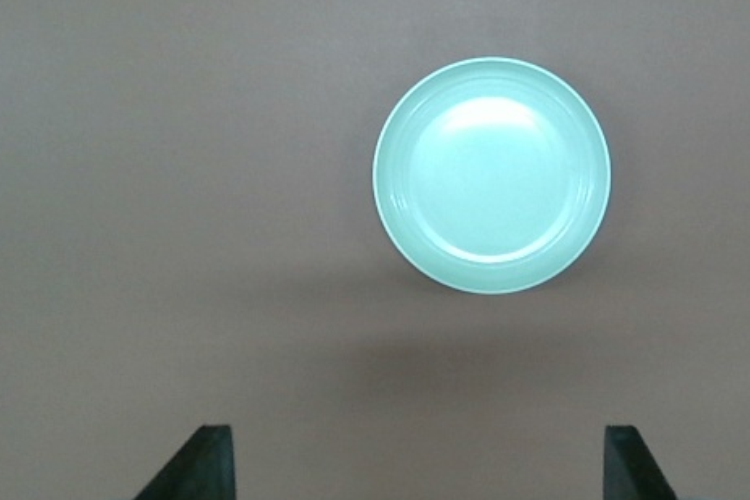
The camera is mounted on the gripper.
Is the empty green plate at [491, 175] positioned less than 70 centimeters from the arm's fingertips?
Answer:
Yes
